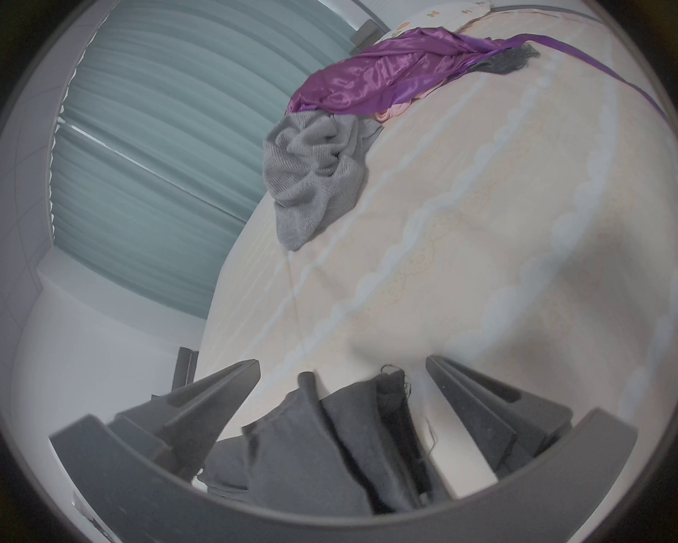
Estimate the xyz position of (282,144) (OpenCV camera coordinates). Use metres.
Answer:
(-0.072, -0.162, 0.199)

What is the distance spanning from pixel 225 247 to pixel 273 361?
1.671 metres

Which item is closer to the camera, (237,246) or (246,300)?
(246,300)

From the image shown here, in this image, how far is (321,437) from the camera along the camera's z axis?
0.095 metres

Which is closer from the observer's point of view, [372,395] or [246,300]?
[372,395]

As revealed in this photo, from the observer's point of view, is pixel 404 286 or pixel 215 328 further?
pixel 215 328

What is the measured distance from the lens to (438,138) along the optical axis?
13.7 cm

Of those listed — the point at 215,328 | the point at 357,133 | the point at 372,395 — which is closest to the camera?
the point at 372,395

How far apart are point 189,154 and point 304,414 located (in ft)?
5.469

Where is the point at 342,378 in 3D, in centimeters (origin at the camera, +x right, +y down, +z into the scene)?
(0.3, 7.5, 11.8)

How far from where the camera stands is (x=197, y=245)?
1.425 meters

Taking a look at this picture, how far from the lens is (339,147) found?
19.4 cm

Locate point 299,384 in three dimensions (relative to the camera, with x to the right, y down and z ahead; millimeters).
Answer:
(-32, 91, 133)

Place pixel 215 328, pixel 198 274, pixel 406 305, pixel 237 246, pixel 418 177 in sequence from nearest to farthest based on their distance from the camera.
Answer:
pixel 406 305 → pixel 418 177 → pixel 215 328 → pixel 237 246 → pixel 198 274

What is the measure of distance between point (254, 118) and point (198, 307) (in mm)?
2085

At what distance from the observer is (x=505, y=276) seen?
70 mm

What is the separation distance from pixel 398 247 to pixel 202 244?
185.3cm

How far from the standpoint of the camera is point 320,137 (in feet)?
0.620

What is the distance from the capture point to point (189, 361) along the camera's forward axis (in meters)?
1.662

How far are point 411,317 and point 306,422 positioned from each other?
0.335ft

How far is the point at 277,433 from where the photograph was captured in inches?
4.97

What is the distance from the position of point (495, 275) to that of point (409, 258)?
2.14 inches

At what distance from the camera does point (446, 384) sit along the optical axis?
0.065 meters
